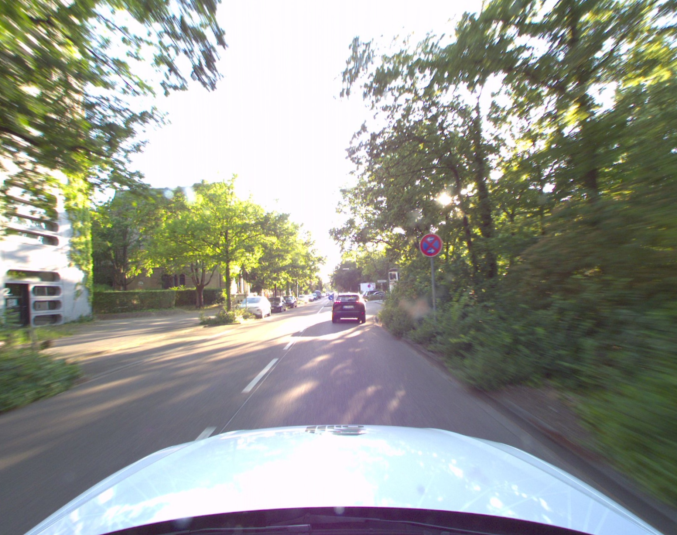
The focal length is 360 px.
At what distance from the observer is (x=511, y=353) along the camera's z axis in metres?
5.95

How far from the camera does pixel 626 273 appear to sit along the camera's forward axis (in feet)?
14.6

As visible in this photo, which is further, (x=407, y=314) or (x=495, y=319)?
(x=407, y=314)

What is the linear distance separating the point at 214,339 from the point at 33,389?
7.43 metres

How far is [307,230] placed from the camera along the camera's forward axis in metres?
60.4

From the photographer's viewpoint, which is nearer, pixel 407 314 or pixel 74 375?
pixel 74 375

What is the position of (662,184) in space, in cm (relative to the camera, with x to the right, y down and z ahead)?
(464, -117, 535)

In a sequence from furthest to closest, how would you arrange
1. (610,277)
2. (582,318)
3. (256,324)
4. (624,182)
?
1. (256,324)
2. (624,182)
3. (582,318)
4. (610,277)

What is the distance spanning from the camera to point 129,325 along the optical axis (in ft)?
66.0

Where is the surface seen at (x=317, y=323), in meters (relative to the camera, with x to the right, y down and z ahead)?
(-1.09, 2.82, 18.08)

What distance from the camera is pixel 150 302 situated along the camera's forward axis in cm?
3021

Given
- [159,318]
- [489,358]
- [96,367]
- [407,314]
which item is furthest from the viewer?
[159,318]

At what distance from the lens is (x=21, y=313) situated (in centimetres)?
1714

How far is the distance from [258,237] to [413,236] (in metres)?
9.17

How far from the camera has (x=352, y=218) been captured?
3522cm

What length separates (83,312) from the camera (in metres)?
21.0

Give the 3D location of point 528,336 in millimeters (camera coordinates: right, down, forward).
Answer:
(3052, 1100, 5794)

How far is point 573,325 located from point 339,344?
260 inches

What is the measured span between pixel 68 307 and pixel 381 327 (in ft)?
58.1

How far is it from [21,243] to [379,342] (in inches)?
716

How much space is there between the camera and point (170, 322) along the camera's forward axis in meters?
21.5

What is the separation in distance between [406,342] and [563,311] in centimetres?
597
